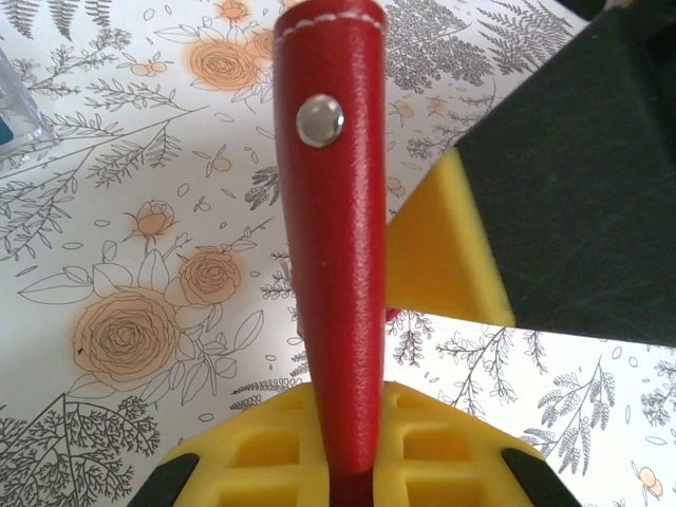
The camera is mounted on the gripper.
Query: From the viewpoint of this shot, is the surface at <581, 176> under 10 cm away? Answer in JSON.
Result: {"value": true}
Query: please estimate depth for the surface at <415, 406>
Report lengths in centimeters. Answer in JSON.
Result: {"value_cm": 7.7}
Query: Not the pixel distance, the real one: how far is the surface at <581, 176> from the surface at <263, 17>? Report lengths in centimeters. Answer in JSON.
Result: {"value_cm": 28.3}
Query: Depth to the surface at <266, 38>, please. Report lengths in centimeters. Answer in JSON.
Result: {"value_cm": 27.5}
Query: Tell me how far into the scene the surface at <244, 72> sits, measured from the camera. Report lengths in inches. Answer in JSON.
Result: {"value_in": 10.0}
